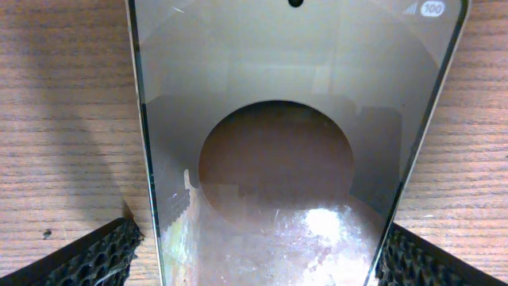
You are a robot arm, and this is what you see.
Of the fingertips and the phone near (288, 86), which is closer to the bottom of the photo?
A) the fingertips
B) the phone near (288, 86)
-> A)
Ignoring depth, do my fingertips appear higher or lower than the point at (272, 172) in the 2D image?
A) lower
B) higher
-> A)
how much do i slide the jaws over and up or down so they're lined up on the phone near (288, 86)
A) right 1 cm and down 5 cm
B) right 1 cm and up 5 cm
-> B)
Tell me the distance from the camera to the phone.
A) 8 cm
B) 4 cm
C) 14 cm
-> A)
